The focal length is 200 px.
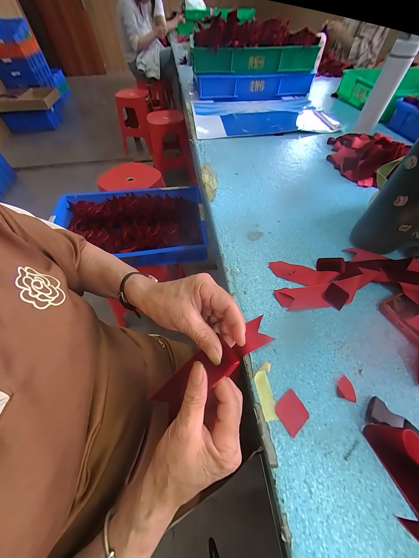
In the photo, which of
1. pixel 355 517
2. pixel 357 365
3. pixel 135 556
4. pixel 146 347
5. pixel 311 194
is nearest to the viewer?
pixel 135 556

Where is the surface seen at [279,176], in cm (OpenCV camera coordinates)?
(19.3, -28.6, 55.2)

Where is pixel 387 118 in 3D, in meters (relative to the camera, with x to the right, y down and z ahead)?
(0.631, -0.569, 0.705)

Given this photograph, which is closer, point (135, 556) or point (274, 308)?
point (135, 556)

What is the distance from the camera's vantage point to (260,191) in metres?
0.506

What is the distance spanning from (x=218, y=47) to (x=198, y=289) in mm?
1079

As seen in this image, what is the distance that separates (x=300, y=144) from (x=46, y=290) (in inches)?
31.18

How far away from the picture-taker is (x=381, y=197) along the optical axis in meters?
0.332

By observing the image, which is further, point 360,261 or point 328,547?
point 360,261

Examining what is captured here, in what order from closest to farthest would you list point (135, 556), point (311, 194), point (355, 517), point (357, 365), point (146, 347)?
point (135, 556) → point (355, 517) → point (357, 365) → point (146, 347) → point (311, 194)

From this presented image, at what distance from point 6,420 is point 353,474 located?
0.319 meters

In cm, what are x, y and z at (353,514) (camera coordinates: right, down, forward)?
(13.8, 22.6, 19.0)

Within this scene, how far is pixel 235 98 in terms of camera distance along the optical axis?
91.6 cm

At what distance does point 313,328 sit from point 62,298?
329 mm

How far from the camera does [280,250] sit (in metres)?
0.389

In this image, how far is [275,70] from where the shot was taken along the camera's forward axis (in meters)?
0.851

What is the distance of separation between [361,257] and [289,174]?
1.068ft

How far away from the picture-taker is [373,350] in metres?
0.278

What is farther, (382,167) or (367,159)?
(367,159)

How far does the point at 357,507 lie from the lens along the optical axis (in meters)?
0.193

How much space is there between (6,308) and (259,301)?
0.297m

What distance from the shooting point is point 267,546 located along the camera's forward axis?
59.0 cm

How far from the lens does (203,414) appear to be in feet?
0.603
